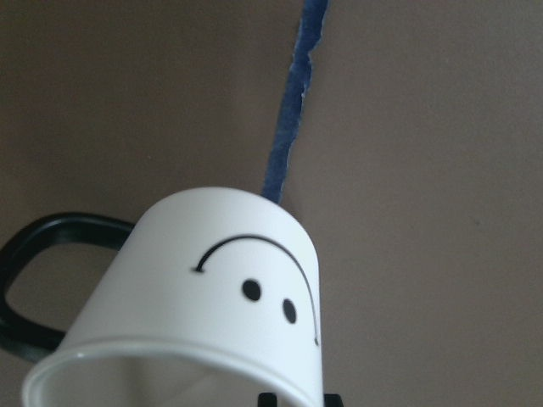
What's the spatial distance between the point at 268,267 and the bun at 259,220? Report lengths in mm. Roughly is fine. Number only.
Not in frame
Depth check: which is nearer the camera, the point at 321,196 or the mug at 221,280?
mug at 221,280
